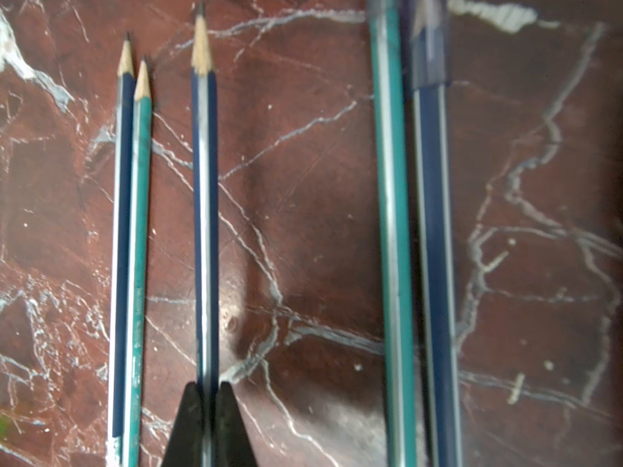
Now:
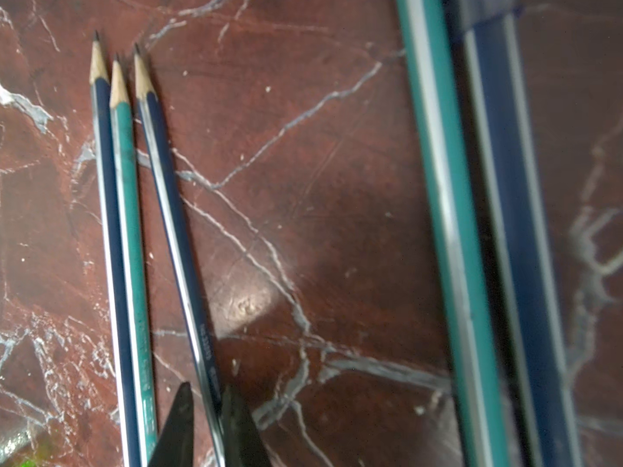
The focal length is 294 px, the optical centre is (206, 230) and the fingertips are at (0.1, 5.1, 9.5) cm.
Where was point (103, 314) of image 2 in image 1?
[102, 280]
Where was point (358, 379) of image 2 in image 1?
[315, 343]
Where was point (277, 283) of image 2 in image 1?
[260, 262]
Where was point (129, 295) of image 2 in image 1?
[131, 265]
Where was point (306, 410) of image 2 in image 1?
[272, 367]
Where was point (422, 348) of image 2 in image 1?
[364, 319]
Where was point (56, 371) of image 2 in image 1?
[47, 331]
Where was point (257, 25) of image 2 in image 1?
[267, 55]
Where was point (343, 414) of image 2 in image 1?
[300, 370]
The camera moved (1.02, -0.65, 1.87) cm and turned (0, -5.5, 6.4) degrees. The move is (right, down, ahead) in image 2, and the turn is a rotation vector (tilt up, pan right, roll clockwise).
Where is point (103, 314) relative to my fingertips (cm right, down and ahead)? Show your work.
Same point in image 1: (102, 280)
Lens distortion: small
With the camera's turn undone = (102, 280) rotated by (0, 5.5, -6.4) degrees = (139, 288)
Disparity in x = 139 - 103 = 36 px
Pixels from centre = 139 - 206 = -67 px
Depth = (focal length * move right - pixels from centre * move ahead) / disparity = (294 * 1.02 - (-67) * 1.87) / 36 = (299.88 - (-125.29)) / 36 = 425.17 / 36 = 11.8 cm
Right of the camera: about -4.1 cm
Down from the camera: about 3.2 cm
From the fingertips = (right, down, depth) - fingertips = (-4.1, 3.2, 11.8) - (0.1, 5.1, 9.5) = (-4.2, -1.9, 2.3) cm
Would the fingertips close on that exact spot? no
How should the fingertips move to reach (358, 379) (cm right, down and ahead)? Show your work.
Same point in image 1: (315, 343)
Lens distortion: small
With the camera's turn undone = (315, 343) rotated by (0, 5.5, -6.4) degrees = (361, 333)
Disparity in y = 333 - 379 = -46 px
Pixels from centre = 333 - 230 = 103 px
Depth = (focal length * move down - pixels from centre * move ahead) / disparity = (294 * (-0.65) - 103 * 1.87) / (-46) = (-191.1 - 192.61) / (-46) = -383.71 / (-46) = 8.3 cm
Right of the camera: about 4.3 cm
Down from the camera: about 4.0 cm
From the fingertips = (right, down, depth) - fingertips = (4.3, 4.0, 8.3) - (0.1, 5.1, 9.5) = (4.2, -1.1, -1.2) cm
Would the fingertips close on that exact spot? maybe
